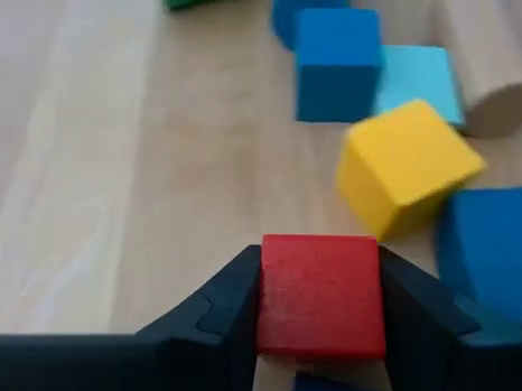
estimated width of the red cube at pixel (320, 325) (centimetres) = 2.8
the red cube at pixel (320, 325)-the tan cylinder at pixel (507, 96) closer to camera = red cube
